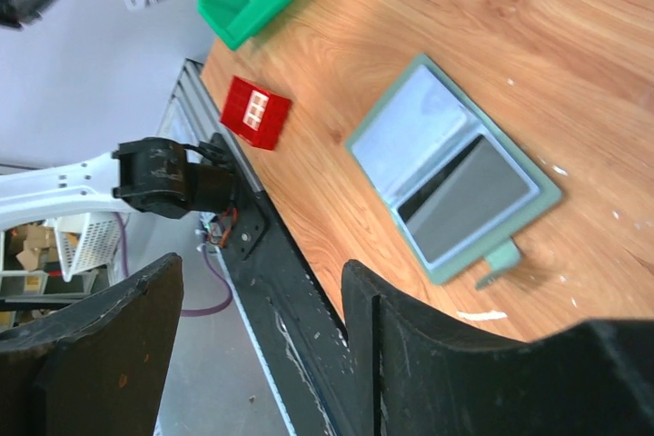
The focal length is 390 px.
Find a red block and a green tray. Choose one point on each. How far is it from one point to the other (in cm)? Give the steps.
Red block: at (255, 111), depth ≈ 45.7 cm
Green tray: at (236, 18), depth ≈ 47.9 cm
Offset in the image plane ≈ 12.4 cm
Depth offset = 47.9 - 45.7 = 2.2 cm
Straight-line distance = sqrt(offset in the image plane^2 + depth offset^2) = sqrt(12.4^2 + 2.2^2) = 12.6 cm
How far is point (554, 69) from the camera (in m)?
0.243
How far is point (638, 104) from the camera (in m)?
0.211
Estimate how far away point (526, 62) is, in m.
0.257
